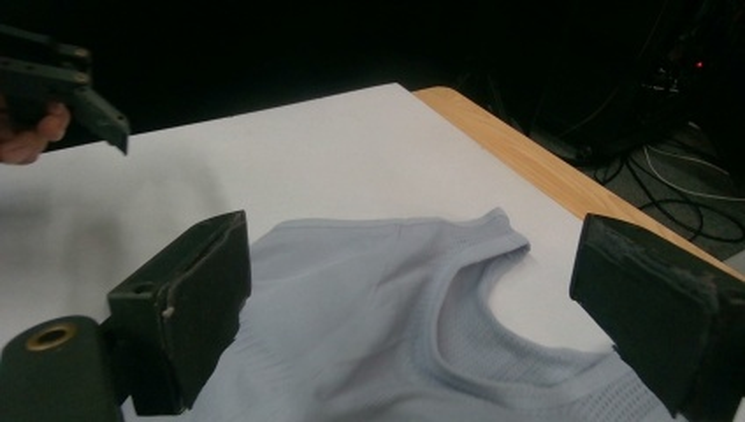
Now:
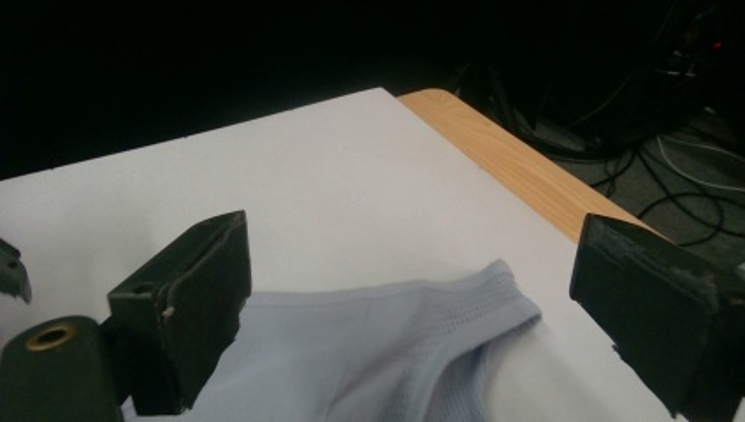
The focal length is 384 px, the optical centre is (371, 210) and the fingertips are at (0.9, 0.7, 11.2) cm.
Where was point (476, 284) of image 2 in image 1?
[479, 223]
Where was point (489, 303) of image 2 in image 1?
[489, 234]
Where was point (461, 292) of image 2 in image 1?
[468, 227]
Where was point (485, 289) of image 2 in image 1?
[487, 226]
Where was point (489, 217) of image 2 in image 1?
[490, 182]
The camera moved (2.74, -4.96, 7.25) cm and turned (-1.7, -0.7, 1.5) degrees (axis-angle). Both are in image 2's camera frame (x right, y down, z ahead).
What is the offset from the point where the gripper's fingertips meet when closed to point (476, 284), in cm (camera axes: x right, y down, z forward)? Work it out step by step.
Match in image 1: (479, 223)
Lens distortion: small
Corrected for the turn = (479, 223) rotated by (1.7, 0.7, -1.5) degrees = (484, 209)
Disparity in y = 209 - 284 = -75 px
Pixels from centre = 209 - 210 = -1 px
Depth = (focal length · move down - pixels from centre · move ahead) / disparity = (384 · (-4.96) - (-1) · 7.25) / (-75) = (-1904.64 - (-7.25)) / (-75) = -1897.39 / (-75) = 25.3 cm
Right of the camera = (x - centre x) · depth / focal length = (476 - 371) · 25.3 / 384 = 6.9 cm
Down from the camera = (y - centre y) · depth / focal length = (284 - 210) · 25.3 / 384 = 4.9 cm
From the fingertips = (right, down, depth) - fingertips = (6.9, 4.9, 25.3) - (0.9, 0.7, 11.2) = (6.0, 4.2, 14.1) cm
Between the fingers? no
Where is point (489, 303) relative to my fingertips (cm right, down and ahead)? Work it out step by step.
Match in image 1: (489, 234)
Lens distortion: small
Corrected for the turn = (489, 234) rotated by (1.7, 0.7, -1.5) degrees = (494, 219)
Disparity in y = 219 - 303 = -84 px
Pixels from centre = 219 - 210 = 9 px
Depth = (focal length · move down - pixels from centre · move ahead) / disparity = (384 · (-4.96) - 9 · 7.25) / (-84) = (-1904.64 - 65.25) / (-84) = -1969.89 / (-84) = 23.5 cm
Right of the camera = (x - centre x) · depth / focal length = (489 - 371) · 23.5 / 384 = 7.2 cm
Down from the camera = (y - centre y) · depth / focal length = (303 - 210) · 23.5 / 384 = 5.7 cm
From the fingertips = (right, down, depth) - fingertips = (7.2, 5.7, 23.5) - (0.9, 0.7, 11.2) = (6.3, 5.0, 12.3) cm
Between the fingers? no
